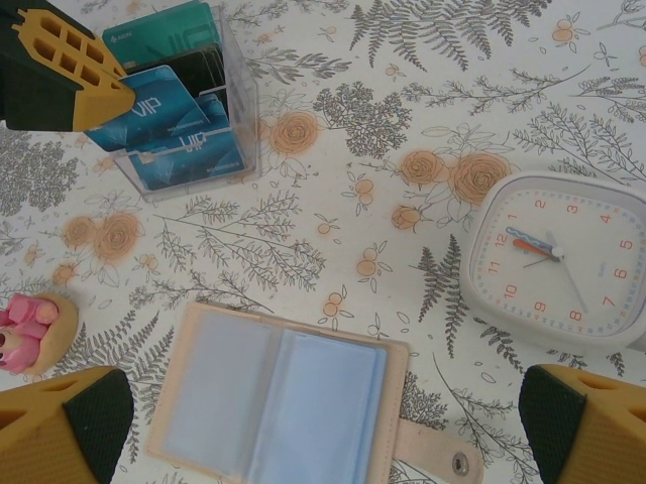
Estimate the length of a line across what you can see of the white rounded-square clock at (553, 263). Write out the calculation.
Actual size ≈ 9.5 cm
Edges: (553, 172), (553, 348)
Size in pixels = 348 − 172 = 176 px
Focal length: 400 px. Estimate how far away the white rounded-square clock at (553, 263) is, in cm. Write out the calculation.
Depth = focal length × actual size / size in pixels = 400 × 9.5 / 176 = 21.6 cm
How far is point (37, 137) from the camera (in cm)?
40.0
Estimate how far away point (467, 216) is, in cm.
26.5
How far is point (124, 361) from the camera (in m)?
0.296
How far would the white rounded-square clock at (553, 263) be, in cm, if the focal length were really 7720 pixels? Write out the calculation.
Depth = focal length × actual size / size in pixels = 7720 × 9.5 / 176 = 416.7 cm
